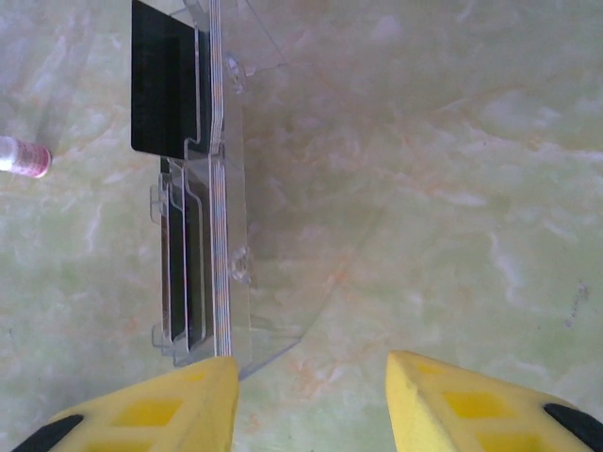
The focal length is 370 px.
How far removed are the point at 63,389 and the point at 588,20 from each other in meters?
0.459

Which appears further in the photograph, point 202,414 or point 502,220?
point 502,220

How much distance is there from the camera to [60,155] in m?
0.329

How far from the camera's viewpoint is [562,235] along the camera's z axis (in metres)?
0.209

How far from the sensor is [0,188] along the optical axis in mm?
347

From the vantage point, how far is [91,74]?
32.7 centimetres

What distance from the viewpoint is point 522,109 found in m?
0.221

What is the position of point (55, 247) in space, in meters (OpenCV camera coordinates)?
(-0.220, 0.018, 0.320)

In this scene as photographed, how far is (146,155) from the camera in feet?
0.987

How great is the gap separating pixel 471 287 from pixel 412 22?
0.589 ft

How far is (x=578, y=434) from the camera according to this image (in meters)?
0.056

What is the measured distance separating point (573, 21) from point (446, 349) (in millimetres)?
212

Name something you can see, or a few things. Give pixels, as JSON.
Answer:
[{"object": "clear slotted rack", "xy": [221, 187]}]

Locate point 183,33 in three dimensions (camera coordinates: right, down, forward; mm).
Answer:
(-73, -116, 219)

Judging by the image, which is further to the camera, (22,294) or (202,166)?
(22,294)

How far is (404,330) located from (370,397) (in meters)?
0.048

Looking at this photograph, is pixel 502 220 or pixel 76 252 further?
pixel 76 252

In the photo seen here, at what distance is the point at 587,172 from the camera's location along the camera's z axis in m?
0.208
